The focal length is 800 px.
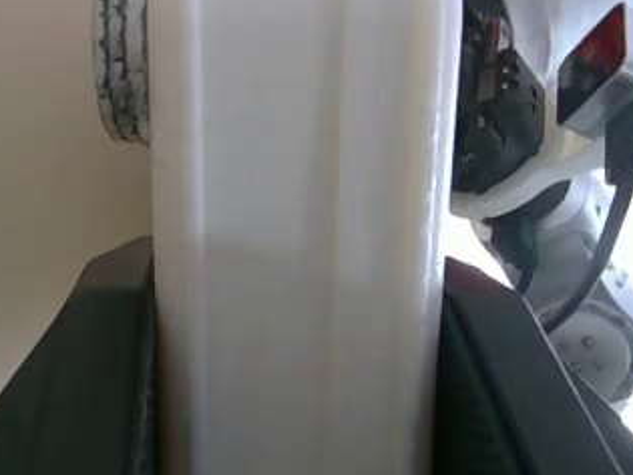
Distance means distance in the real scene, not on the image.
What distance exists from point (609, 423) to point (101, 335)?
0.135 feet

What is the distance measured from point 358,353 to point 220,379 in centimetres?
1.2

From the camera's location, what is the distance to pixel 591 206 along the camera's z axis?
34.2 centimetres

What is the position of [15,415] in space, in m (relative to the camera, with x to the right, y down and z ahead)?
(-0.023, 0.014, 0.059)

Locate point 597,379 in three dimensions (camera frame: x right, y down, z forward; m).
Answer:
(0.120, 0.061, 0.362)

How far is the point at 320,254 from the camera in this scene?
0.066m

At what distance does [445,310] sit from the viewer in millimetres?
73

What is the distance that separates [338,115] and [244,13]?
11 millimetres

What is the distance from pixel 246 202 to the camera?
2.55 inches

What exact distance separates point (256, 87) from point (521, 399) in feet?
0.105

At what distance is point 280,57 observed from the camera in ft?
0.211

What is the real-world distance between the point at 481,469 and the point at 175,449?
0.025m

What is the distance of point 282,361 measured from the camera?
6.7 centimetres

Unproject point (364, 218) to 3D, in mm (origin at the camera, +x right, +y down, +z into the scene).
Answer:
(4, -2, 66)

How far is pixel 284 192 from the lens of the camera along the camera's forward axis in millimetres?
65

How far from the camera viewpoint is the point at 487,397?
0.064 metres

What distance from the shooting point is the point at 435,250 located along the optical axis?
0.068 m
